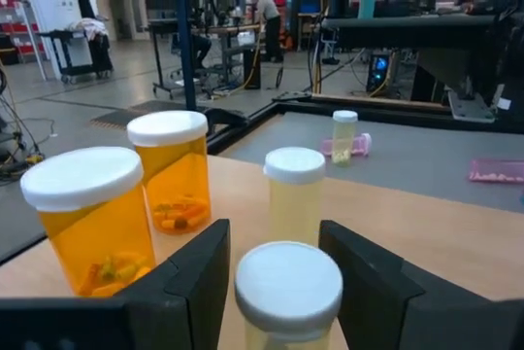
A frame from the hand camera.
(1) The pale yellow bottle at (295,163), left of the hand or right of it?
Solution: Right, that's it.
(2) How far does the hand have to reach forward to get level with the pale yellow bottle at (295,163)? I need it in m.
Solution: 0.035 m or so.
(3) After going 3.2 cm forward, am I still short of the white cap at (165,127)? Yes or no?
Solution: Yes.
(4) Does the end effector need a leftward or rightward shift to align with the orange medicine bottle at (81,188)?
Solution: My answer: left.
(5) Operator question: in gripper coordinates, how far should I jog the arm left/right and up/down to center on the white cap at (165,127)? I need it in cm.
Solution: The gripper should go 5.6 cm to the left and 2.1 cm up.
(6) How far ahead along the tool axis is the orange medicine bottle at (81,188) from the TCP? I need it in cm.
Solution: About 0.9 cm, forward only.
